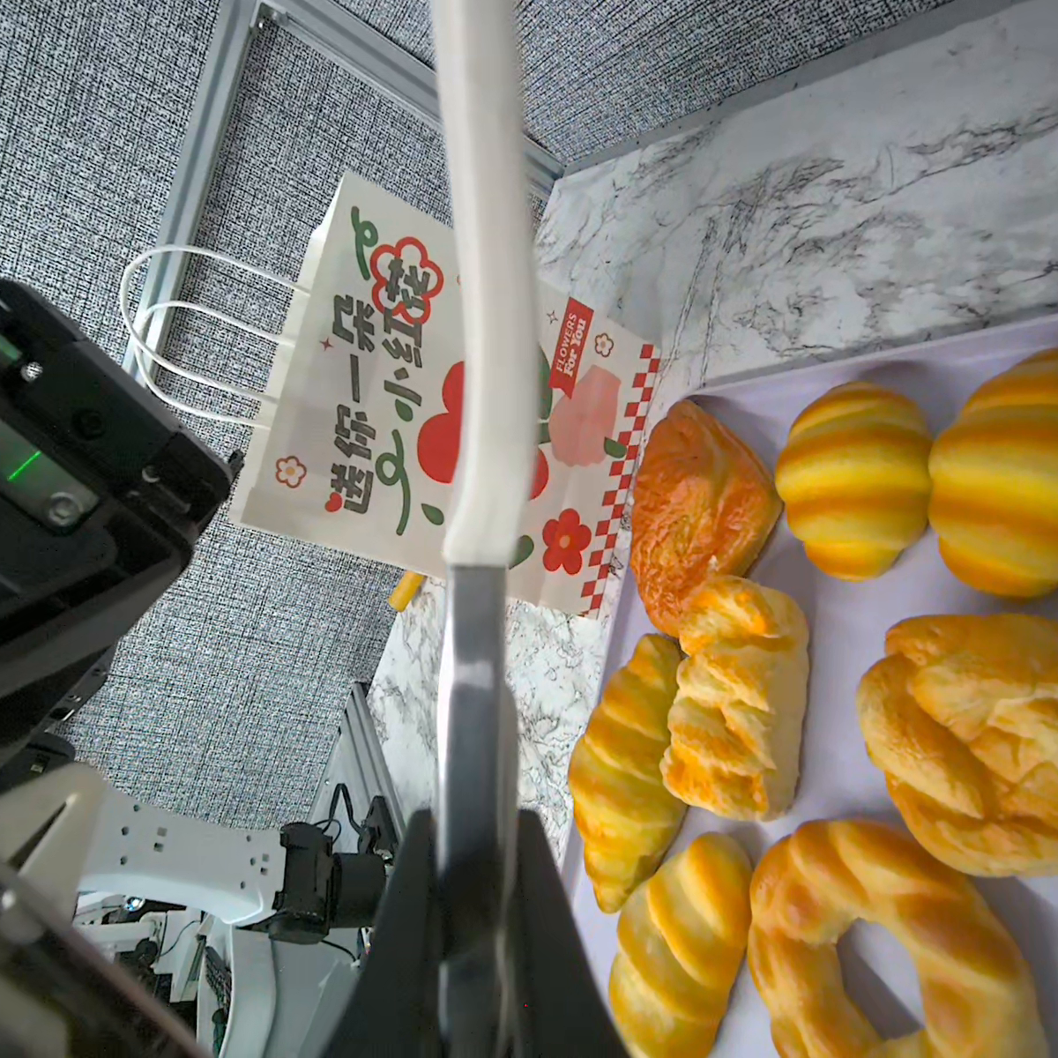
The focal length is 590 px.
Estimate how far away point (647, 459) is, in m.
0.390
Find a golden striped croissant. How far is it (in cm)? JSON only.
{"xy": [853, 479], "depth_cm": 26.6}
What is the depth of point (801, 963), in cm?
24.9
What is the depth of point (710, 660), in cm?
29.9
